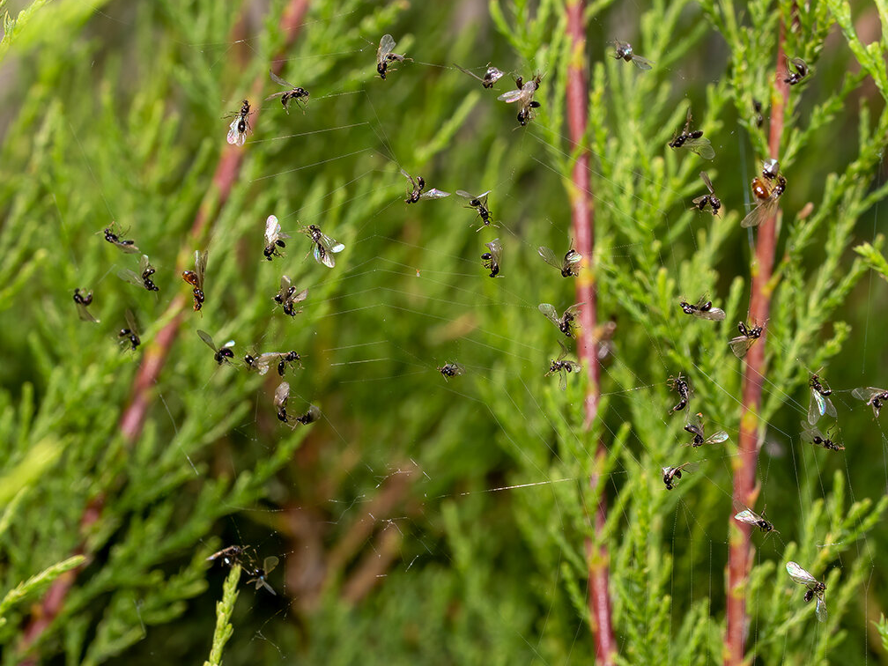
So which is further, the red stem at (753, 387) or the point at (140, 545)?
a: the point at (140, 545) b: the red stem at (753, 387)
a
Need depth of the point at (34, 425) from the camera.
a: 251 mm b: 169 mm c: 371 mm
b
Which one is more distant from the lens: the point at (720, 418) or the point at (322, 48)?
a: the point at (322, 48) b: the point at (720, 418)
a
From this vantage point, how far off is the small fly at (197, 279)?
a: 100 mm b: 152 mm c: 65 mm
b
